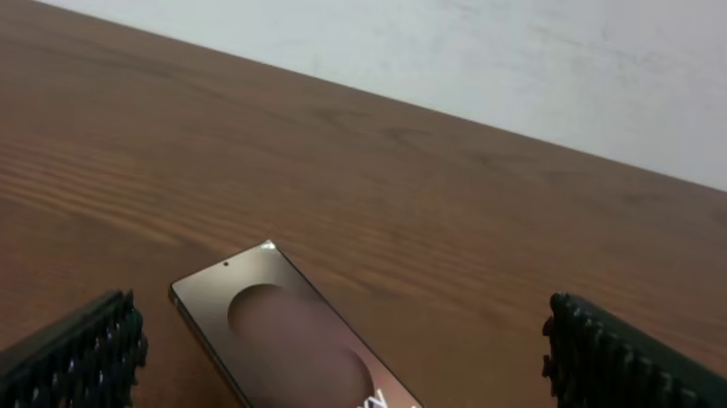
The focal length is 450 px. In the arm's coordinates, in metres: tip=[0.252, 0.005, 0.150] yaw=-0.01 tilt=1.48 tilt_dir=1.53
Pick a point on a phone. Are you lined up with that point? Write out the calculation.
Phone: pixel (289, 353)
Spot straight below the gripper: below the image
Offset right in the image ≈ 0.005 m
Offset up in the image ≈ 0.095 m
Image right, in the arm's axes = (cos(yaw), sin(yaw)) = (cos(-0.01), sin(-0.01)) = (1.000, -0.010)
Image up, in the arm's axes = (-sin(yaw), cos(yaw)) = (0.010, 1.000)
Move = offset right · image right + offset up · image up = 0.005 · (1.000, -0.010) + 0.095 · (0.010, 1.000) = (0.006, 0.095) m
New position = tip + move = (0.252, 0.005) + (0.006, 0.095) = (0.258, 0.100) m
Distance to move = √(0.006² + 0.095²) = 0.095 m
Lined up (within 0.02 m)? 0.095 ≥ 0.02, so no
